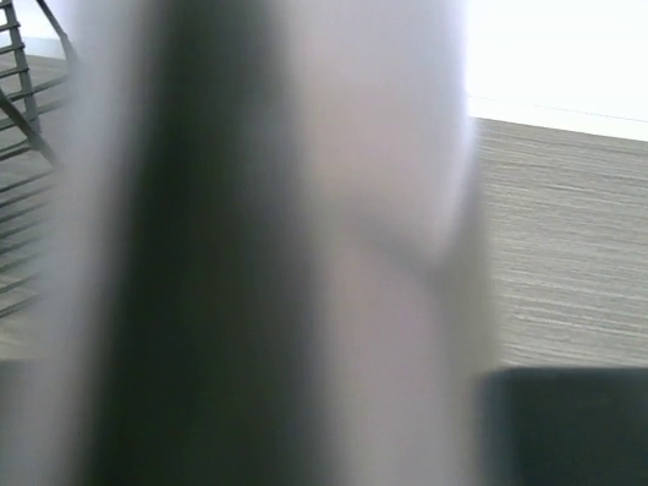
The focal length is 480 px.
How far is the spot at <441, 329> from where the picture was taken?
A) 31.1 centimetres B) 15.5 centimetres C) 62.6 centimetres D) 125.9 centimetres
A)
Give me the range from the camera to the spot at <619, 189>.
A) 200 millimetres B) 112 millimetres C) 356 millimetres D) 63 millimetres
C)
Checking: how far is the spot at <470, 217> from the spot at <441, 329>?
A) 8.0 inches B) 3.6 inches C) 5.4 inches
B)
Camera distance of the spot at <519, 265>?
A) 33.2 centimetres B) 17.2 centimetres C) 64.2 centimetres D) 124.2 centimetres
A)
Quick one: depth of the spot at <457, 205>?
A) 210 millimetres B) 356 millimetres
B)
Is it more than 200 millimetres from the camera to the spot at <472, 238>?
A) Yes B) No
A)
